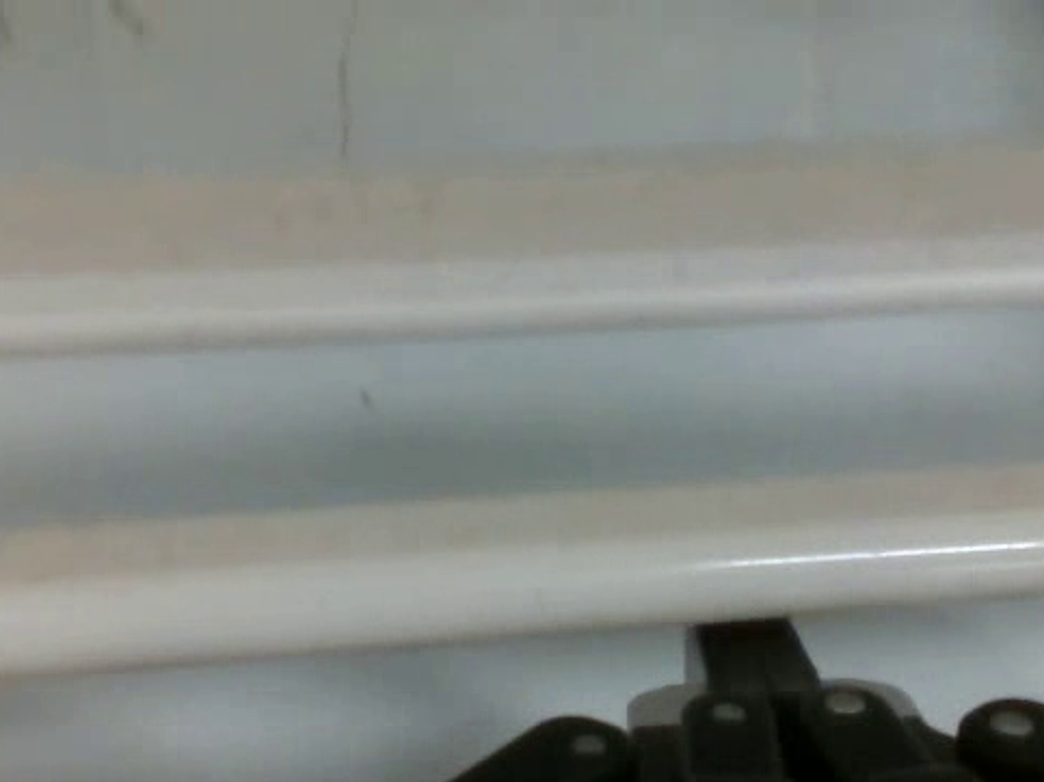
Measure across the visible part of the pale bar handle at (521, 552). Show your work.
True span: about 1.7 cm
Opposite edges: (517, 497), (527, 631)
Apparent span = sqrt((527 - 517)^2 + (631 - 497)^2) = 134 px
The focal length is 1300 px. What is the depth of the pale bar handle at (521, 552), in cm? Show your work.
Distance = focal length * true span / apparent span = 1300 * 1.7 / 134 = 16.5 cm
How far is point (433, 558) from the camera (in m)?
0.161
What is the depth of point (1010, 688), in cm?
29.7
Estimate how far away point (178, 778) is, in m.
0.281
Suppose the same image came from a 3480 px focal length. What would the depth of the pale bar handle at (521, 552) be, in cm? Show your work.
Distance = focal length * true span / apparent span = 3480 * 1.7 / 134 = 44.1 cm
